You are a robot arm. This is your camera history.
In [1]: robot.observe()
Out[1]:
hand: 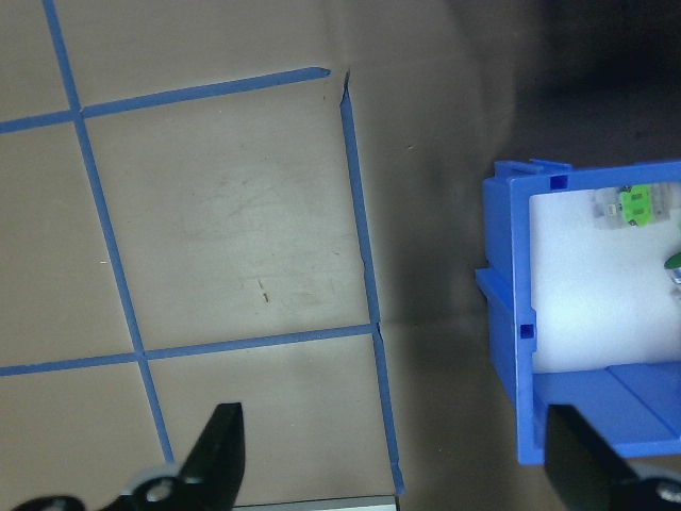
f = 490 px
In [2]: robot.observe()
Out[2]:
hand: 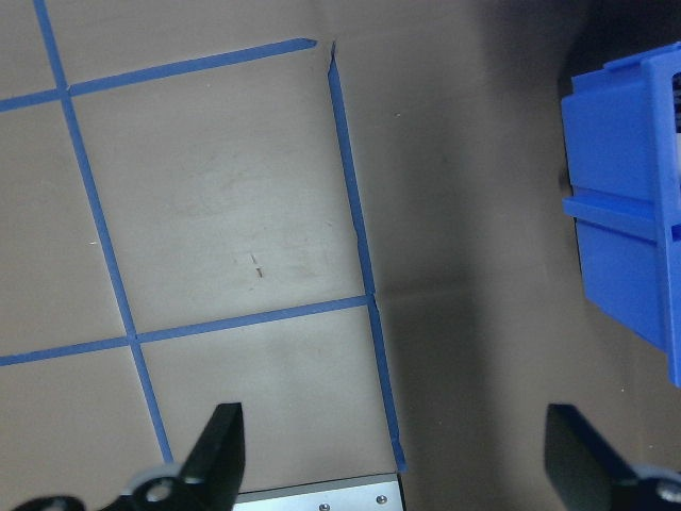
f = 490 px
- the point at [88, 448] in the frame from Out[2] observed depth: 51.3 cm.
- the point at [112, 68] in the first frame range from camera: 42.8 cm.
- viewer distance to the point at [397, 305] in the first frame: 46.4 cm.
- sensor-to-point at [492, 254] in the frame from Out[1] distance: 42.0 cm.
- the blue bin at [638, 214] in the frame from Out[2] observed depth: 31.9 cm.
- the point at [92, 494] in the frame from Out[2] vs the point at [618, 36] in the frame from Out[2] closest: The point at [618, 36] in the frame from Out[2].
